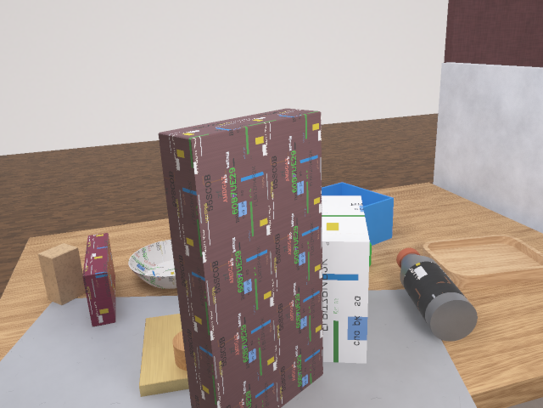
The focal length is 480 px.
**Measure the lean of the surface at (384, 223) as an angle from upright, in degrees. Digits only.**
0

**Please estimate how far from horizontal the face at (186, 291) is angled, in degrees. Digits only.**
90

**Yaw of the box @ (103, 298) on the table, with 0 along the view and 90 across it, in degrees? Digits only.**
17

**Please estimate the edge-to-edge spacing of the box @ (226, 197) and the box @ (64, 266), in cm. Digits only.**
28.1

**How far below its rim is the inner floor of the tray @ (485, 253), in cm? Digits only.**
1.2

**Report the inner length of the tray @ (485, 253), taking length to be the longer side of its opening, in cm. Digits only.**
12.8

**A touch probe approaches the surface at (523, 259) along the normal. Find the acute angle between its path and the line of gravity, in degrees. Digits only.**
1

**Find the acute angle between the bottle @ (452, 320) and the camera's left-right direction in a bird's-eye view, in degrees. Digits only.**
87

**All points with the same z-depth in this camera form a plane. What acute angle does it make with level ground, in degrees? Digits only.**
71

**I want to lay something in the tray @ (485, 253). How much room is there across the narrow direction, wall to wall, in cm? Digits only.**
9.6

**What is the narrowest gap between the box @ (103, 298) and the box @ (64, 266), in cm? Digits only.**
1.0

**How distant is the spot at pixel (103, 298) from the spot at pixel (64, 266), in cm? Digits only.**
8.6

